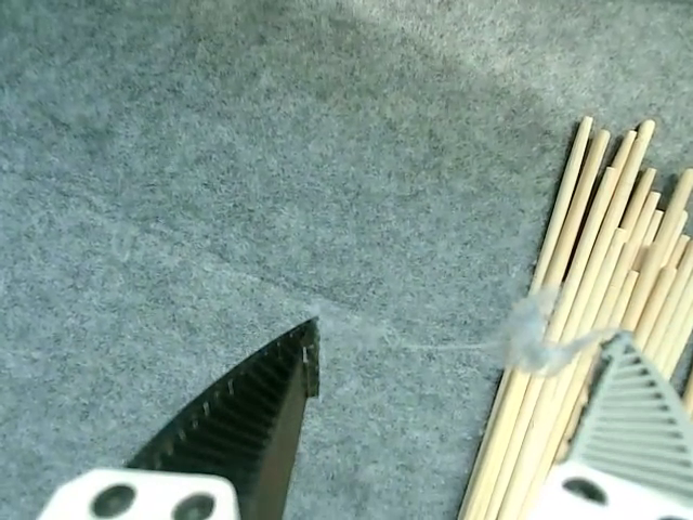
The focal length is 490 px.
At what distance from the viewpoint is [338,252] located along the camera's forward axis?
0.218 m

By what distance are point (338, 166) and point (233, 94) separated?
54mm

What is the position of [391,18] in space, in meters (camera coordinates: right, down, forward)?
(0.019, -0.101, 0.207)

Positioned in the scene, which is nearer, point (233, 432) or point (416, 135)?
point (233, 432)

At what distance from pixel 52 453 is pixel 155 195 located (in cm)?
13.1

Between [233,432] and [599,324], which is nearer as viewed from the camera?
[233,432]

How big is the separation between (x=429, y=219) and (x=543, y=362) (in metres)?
0.080

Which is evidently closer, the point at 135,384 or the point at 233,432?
the point at 233,432

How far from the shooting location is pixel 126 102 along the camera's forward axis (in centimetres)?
21.2

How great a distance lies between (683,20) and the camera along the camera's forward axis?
0.205 meters

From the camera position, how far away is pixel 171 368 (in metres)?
0.224

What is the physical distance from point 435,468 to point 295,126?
16.8cm

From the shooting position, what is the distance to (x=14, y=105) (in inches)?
8.40

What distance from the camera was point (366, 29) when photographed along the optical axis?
0.207m

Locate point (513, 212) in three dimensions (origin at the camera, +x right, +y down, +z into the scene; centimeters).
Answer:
(7.3, -2.0, 21.4)

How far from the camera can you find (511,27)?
0.206 metres

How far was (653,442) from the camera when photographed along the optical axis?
0.082 metres

